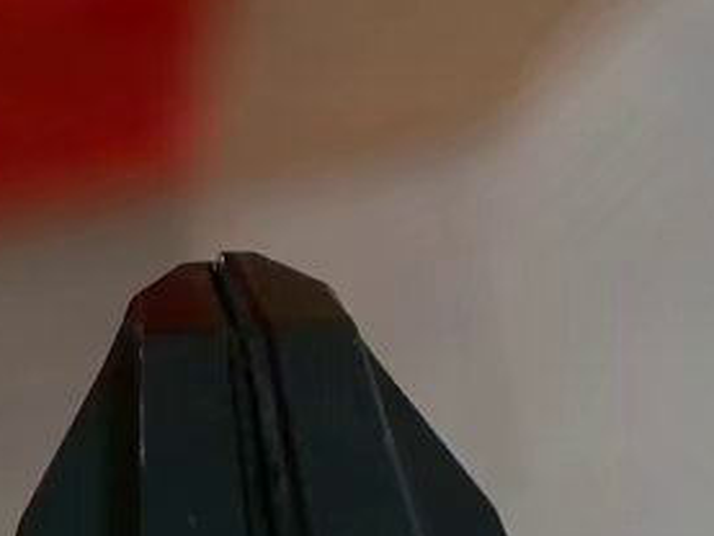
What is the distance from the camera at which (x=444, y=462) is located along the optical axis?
2.74 inches

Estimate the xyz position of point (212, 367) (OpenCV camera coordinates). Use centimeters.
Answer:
(-1.0, 0.7, 7.0)

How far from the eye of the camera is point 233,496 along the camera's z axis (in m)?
0.06

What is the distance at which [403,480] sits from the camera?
0.215 ft

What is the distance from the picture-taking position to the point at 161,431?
0.06m

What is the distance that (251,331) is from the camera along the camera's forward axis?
0.07 meters

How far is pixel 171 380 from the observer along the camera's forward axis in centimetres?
6.8

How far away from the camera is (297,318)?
0.07m

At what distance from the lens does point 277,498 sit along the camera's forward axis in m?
0.06

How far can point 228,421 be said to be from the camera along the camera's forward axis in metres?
0.07
